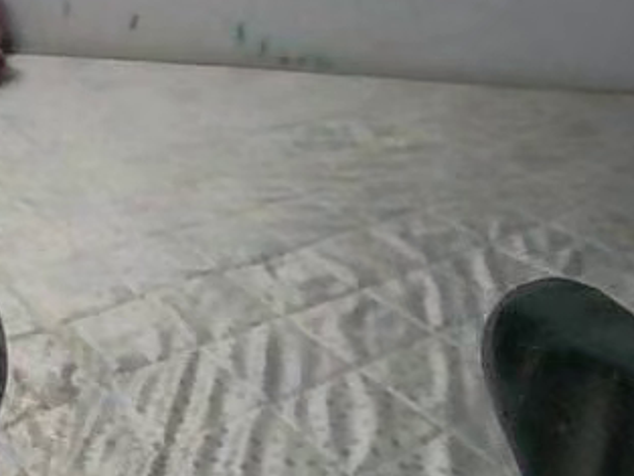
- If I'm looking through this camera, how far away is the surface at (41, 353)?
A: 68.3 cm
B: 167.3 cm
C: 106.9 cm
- A
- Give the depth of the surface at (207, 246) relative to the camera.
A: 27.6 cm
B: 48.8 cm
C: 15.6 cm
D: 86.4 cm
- D
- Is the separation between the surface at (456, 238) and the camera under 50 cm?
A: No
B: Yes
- A
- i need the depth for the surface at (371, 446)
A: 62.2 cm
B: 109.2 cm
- A
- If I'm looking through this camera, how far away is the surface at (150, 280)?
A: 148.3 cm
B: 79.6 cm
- B
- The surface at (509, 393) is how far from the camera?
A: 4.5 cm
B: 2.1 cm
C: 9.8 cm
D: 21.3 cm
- C
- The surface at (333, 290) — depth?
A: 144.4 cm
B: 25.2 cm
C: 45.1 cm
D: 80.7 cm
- D
